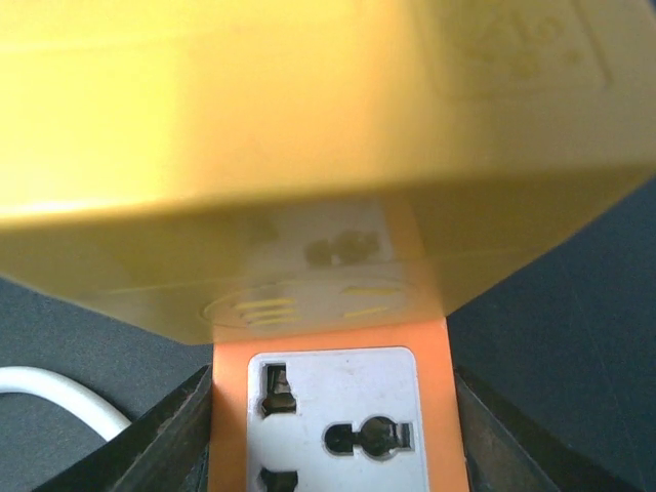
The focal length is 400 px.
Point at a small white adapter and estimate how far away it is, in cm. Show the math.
Position in the image: (335, 414)
Opposite edges: (247, 419), (420, 419)
Span in pixels = 420 − 247 = 173 px
True span ≈ 3.5 cm
Depth = focal length × true span / span in pixels = 400 × 3.5 / 173 = 8.1 cm
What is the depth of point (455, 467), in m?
0.078
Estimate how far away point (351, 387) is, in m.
0.081
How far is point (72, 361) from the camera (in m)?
0.120
